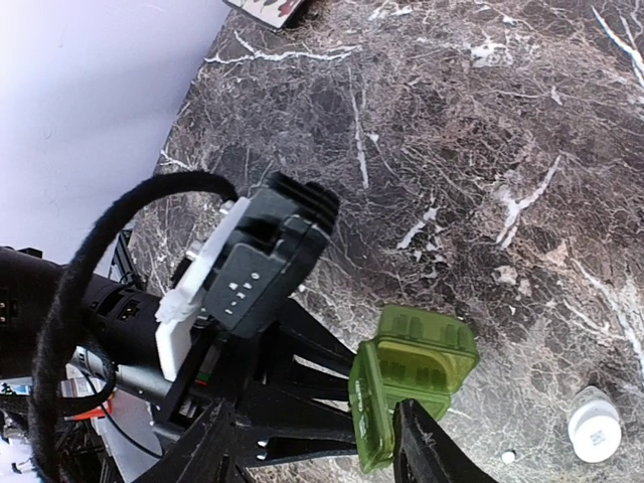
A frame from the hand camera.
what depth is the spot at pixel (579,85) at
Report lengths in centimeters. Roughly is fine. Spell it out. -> sixteen centimetres
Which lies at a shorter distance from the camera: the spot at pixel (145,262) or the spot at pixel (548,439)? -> the spot at pixel (548,439)
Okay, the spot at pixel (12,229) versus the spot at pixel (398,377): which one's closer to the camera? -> the spot at pixel (398,377)
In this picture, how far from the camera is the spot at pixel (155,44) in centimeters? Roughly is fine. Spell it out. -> forty-two centimetres
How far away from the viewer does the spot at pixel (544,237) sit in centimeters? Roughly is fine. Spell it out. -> eighteen centimetres
